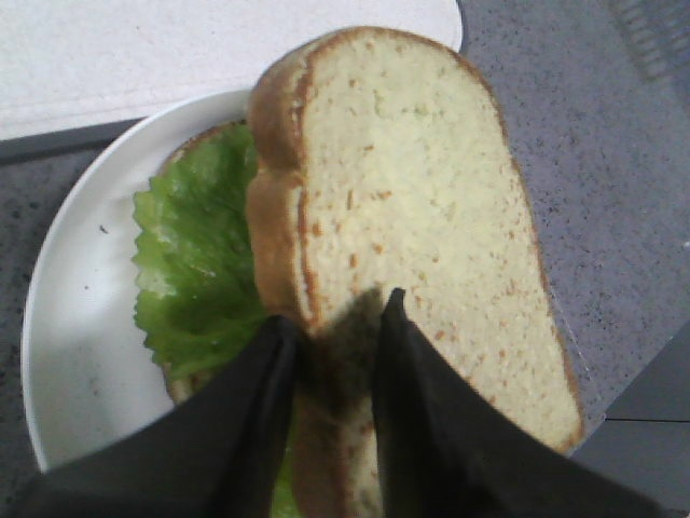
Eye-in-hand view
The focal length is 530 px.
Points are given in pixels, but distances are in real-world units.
**Question:** distance the spot at pixel (x=473, y=442) and the spot at pixel (x=149, y=139)
Tell me briefly.
**Answer:** About 5.3 in.

**Question:** From where this photo was taken, how far away is the spot at pixel (x=397, y=93)? Tell me briefly.
**Answer:** Roughly 5.9 in from the viewpoint.

**Question:** Quick one: depth of the spot at pixel (x=118, y=392)? Tell me briefly.
**Answer:** Maybe 6.2 in.

